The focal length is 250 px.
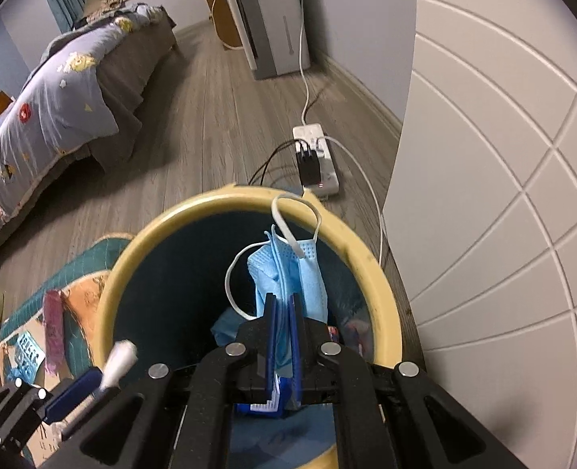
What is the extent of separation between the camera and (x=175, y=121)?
0.806 meters

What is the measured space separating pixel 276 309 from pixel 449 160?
0.209 metres

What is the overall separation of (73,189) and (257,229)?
109.0 cm

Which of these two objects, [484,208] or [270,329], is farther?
[484,208]

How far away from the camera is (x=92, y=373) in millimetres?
98

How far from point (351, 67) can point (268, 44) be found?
0.341 metres

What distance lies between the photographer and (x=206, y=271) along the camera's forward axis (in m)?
0.268

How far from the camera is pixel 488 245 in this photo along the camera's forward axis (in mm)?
161

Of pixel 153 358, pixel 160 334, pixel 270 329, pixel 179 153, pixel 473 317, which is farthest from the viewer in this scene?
pixel 179 153

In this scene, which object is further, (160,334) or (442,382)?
(442,382)

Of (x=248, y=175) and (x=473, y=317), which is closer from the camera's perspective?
(x=473, y=317)

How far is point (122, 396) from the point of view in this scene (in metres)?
0.048

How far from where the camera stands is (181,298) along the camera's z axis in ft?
0.867

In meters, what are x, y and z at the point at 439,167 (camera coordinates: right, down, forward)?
(0.156, -0.070, 0.214)

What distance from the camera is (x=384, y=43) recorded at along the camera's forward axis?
398 mm

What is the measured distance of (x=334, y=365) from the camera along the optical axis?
0.068 meters

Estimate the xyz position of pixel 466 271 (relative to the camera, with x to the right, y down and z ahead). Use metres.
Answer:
(0.181, 0.035, 0.201)

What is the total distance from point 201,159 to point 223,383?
0.689 m

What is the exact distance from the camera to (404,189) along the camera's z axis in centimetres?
31.3

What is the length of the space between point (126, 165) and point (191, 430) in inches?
37.36

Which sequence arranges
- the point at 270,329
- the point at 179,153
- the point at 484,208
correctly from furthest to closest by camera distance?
the point at 179,153, the point at 484,208, the point at 270,329

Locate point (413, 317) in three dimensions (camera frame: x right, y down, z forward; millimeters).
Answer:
(217, 142, 370)

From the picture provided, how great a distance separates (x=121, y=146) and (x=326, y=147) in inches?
27.96
